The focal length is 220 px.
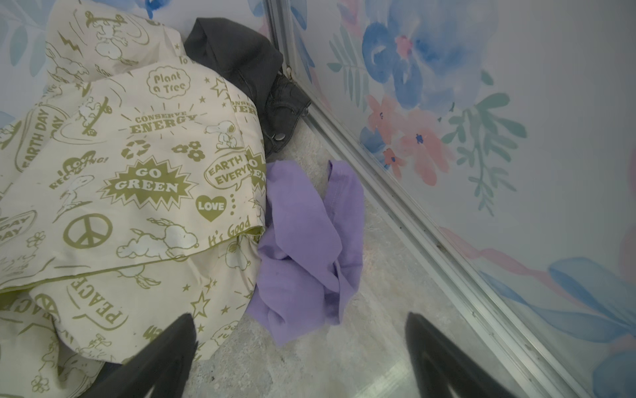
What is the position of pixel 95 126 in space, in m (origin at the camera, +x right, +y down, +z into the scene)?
(-0.235, -0.079, 0.255)

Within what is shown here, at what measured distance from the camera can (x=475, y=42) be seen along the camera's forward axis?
177mm

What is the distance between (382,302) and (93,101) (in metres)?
0.396

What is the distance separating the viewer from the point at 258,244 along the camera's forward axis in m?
0.241

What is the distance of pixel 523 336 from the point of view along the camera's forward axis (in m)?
0.268

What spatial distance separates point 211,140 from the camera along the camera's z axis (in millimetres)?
265

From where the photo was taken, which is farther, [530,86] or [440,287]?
[440,287]

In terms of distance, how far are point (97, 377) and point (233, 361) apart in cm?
14.7

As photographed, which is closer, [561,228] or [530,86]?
[530,86]

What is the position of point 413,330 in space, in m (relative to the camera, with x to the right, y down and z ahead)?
(0.045, 0.049, 0.089)

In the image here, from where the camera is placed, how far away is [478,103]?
198mm

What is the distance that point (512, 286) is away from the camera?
0.873ft

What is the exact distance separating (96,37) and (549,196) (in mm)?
505

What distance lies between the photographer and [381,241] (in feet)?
0.942

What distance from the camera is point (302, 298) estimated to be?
0.213 meters

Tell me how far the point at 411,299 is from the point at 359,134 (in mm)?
260

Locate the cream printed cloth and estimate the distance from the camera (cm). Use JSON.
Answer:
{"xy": [120, 171], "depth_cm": 23.2}

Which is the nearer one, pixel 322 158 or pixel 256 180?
pixel 256 180
